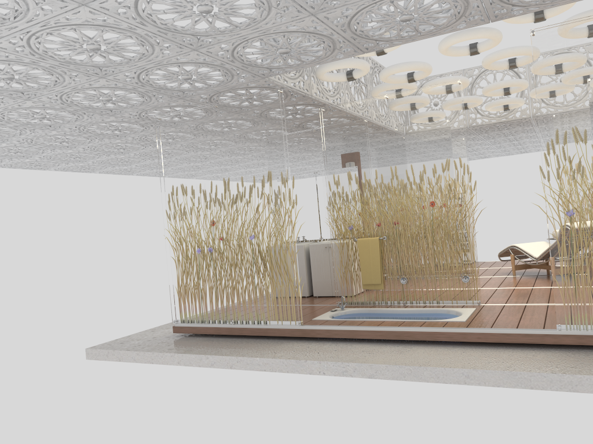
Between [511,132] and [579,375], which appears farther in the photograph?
[511,132]

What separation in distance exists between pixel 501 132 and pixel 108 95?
8.97 metres

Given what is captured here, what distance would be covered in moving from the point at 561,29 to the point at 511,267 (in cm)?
568

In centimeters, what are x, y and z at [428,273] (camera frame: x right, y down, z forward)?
(158, 62, 616)

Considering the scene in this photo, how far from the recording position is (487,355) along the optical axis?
175 inches

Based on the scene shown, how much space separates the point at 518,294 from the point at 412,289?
1355 mm

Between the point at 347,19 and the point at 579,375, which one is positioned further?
the point at 347,19

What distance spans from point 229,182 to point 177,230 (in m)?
0.97

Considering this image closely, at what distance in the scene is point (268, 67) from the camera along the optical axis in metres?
5.45

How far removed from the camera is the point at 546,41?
437 centimetres

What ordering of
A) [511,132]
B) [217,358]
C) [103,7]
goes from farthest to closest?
[511,132]
[217,358]
[103,7]

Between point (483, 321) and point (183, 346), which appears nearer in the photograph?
point (483, 321)

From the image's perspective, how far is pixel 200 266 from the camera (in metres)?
6.19

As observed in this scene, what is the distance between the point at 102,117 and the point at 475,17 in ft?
16.0

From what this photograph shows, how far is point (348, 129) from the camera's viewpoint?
21.5 feet

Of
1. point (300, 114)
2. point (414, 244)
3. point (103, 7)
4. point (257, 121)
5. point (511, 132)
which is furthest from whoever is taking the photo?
point (511, 132)

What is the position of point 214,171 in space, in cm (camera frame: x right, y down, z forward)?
(-96, -59, 603)

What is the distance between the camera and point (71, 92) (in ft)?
18.8

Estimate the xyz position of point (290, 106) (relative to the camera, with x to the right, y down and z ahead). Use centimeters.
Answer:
(-8, -165, 729)

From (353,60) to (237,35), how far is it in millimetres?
2274

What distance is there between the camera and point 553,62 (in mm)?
4349

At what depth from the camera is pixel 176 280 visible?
250 inches

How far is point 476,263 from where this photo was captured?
5.91 m
